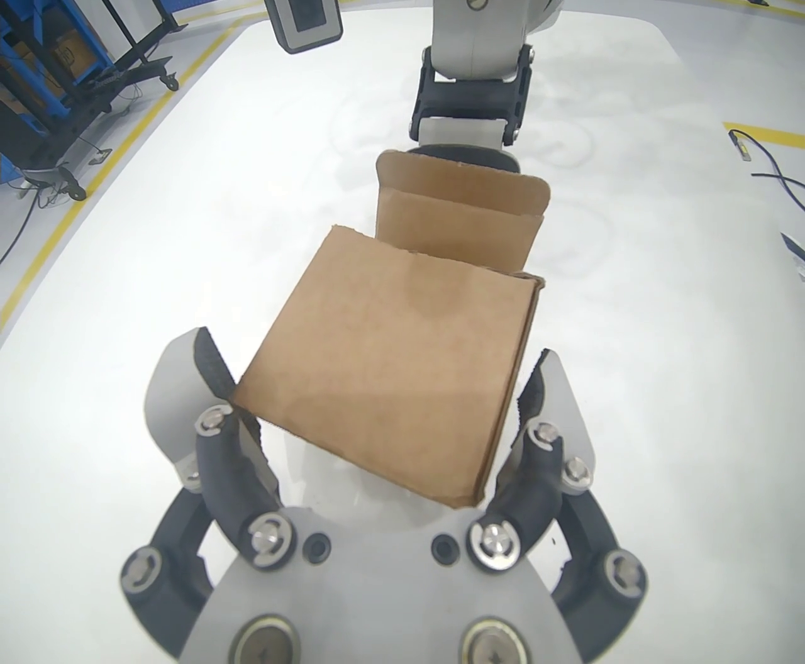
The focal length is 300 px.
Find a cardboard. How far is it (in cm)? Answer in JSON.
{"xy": [390, 358], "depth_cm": 9.9}
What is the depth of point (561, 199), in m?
0.220
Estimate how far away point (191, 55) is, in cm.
201.8
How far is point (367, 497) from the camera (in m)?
0.150
